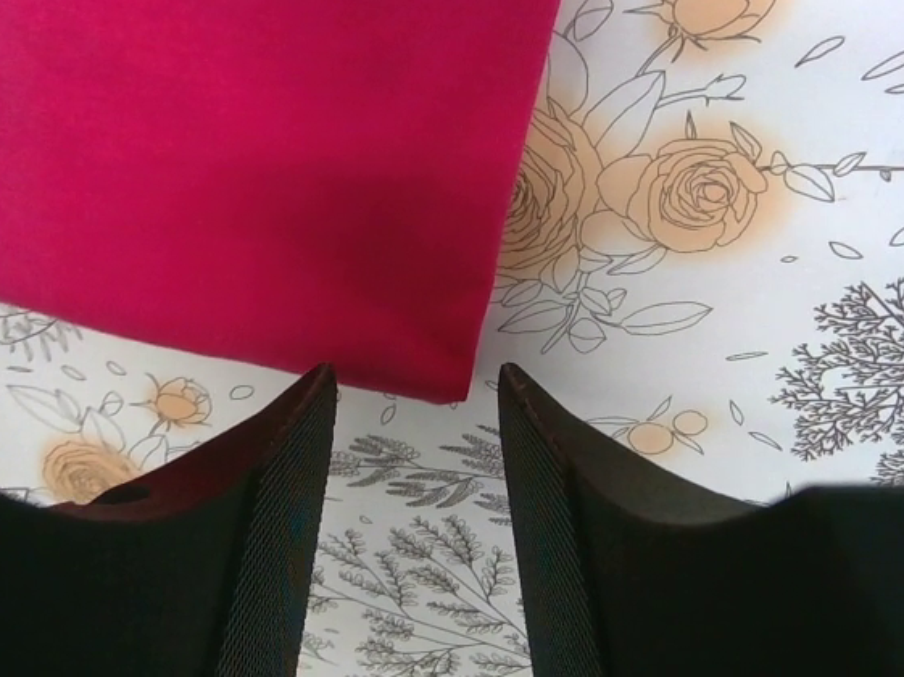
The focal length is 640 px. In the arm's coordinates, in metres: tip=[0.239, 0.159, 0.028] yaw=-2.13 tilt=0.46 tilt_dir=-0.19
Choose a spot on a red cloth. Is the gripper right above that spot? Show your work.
Red cloth: at (221, 129)
Going straight down, the gripper lands at: (426, 346)
Error right in the image ≈ -0.047 m
Error up in the image ≈ 0.053 m
Image right, in the arm's axes = (cos(yaw), sin(yaw)) = (cos(-2.13), sin(-2.13)) = (-0.531, -0.848)
Image up, in the arm's axes = (-sin(yaw), cos(yaw)) = (0.848, -0.531)
Move = error right * image right + error up * image up = -0.047 * (-0.531, -0.848) + 0.053 * (0.848, -0.531) = (0.070, 0.012) m
Target = tip + move = (0.239, 0.159) + (0.070, 0.012) = (0.309, 0.171) m
Distance to move = sqrt(0.070^2 + 0.012^2) = 0.071 m
Lined up (within 0.02 m)? 0.071 >= 0.02, so no
